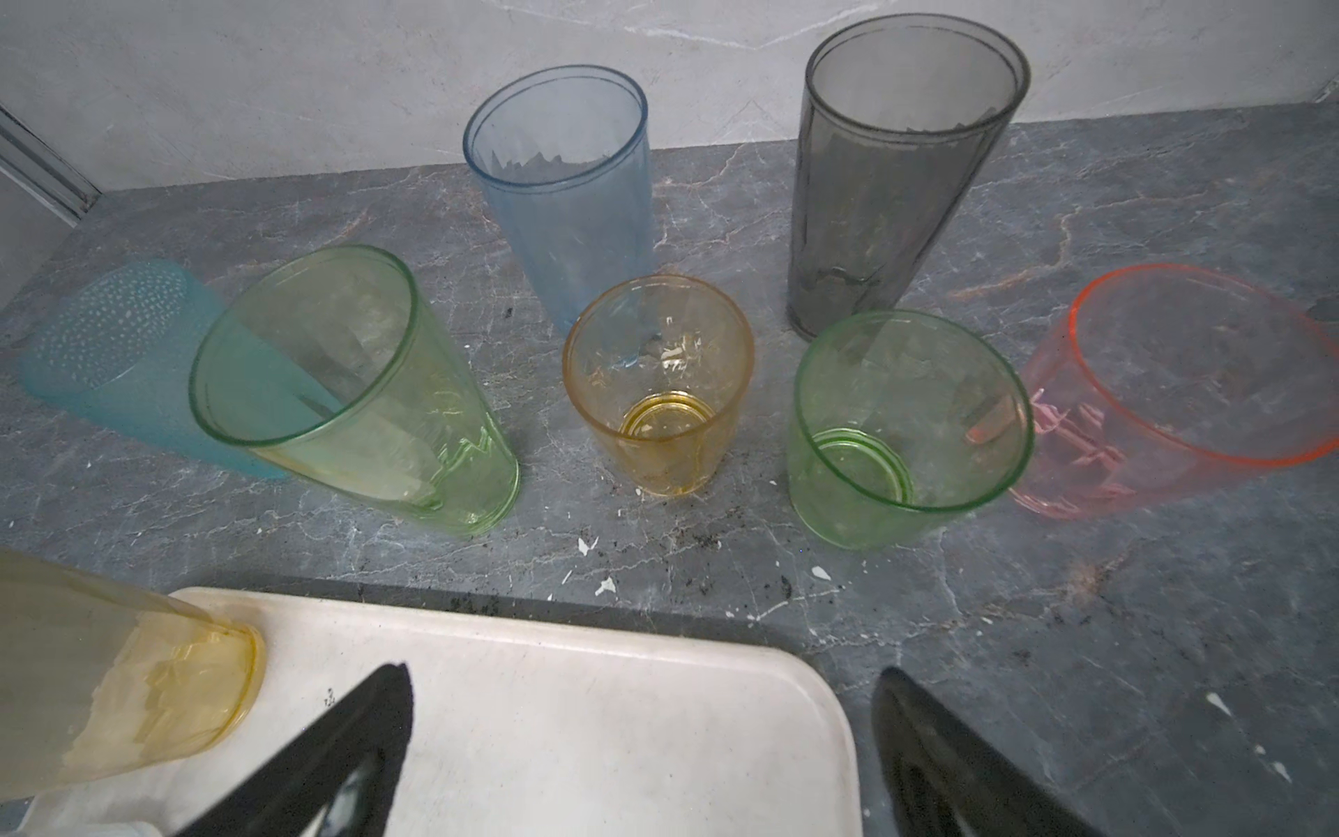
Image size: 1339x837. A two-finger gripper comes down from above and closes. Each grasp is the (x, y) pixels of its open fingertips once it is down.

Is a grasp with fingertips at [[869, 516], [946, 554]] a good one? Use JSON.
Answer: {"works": false, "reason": "finger_hits_object"}

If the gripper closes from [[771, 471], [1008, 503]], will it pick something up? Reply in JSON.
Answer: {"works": true}

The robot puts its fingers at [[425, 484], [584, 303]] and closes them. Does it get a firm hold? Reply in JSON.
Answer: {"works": false, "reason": "slips"}

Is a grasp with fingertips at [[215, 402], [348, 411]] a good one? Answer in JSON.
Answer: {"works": true}

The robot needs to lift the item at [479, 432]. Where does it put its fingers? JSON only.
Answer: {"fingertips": [[287, 501], [464, 322]]}

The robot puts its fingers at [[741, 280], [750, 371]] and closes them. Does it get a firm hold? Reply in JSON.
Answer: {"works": false, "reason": "finger_hits_object"}

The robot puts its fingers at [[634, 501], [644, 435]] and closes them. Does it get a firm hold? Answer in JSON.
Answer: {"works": true}

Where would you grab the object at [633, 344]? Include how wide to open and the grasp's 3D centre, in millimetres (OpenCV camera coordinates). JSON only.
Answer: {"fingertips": [[565, 402], [750, 443]], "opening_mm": 90, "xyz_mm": [4, 1, 218]}

